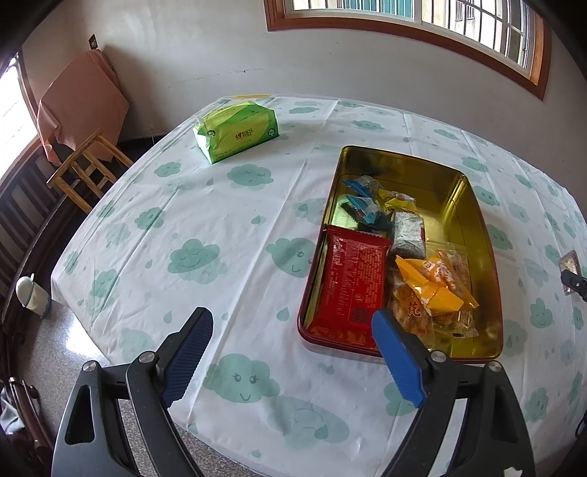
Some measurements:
Q: Let me know whether the point at [382, 400] is farther from the camera than 3.4 inches. Write 1 for yes and 0 for no.
A: 1
Q: How far is the point at [244, 241] from me, looking through this camera? Measure in inches. Just the number.
A: 9.9
Q: What's the camera depth reading for the point at [168, 138]? Measure in inches. Just the number.
A: 17.9
